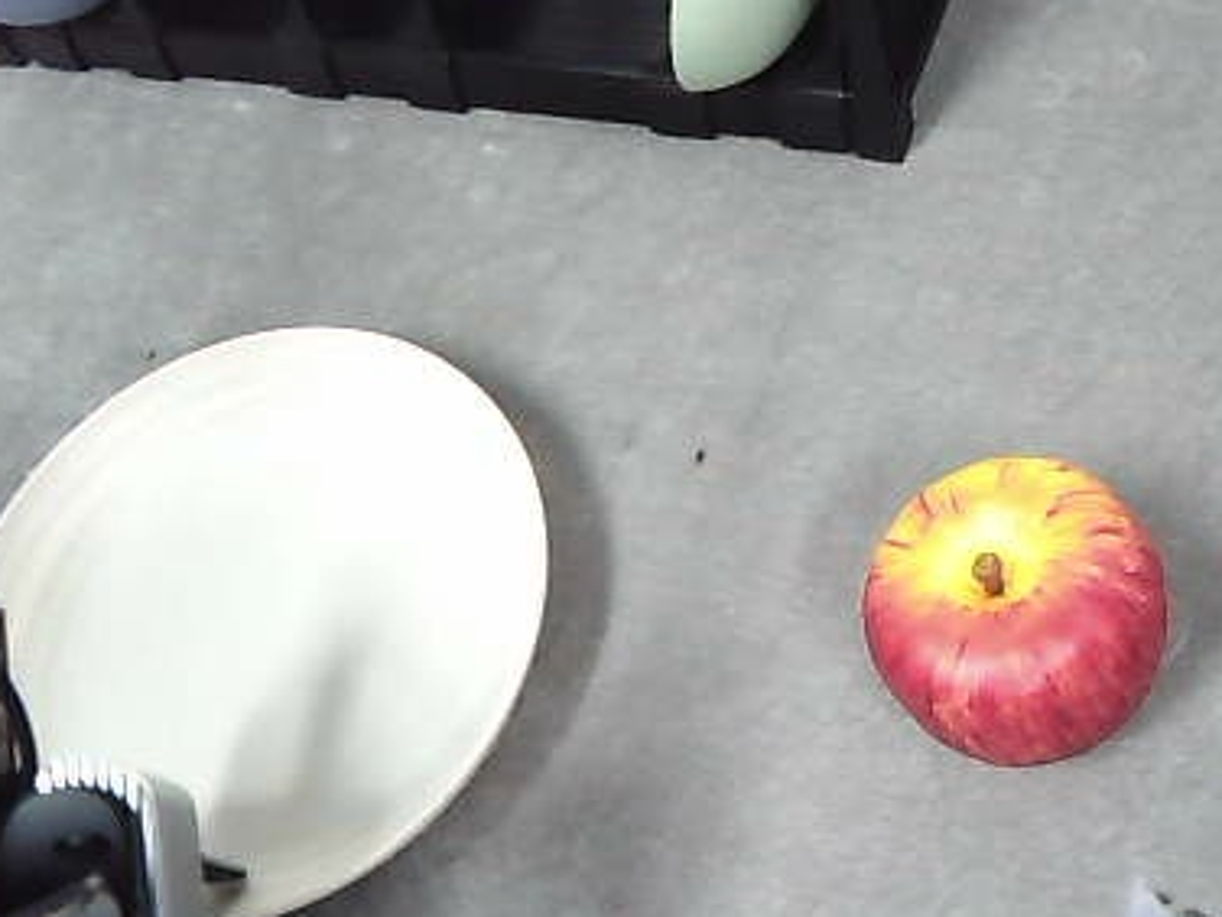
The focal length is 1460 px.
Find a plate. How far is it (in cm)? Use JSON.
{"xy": [258, 596], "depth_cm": 47.4}
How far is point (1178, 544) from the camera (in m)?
0.39
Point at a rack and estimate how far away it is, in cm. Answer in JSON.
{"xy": [570, 30], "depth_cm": 52.8}
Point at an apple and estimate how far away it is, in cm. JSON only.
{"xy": [1018, 612], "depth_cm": 33.3}
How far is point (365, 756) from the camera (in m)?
0.44
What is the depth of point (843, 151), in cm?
47.7
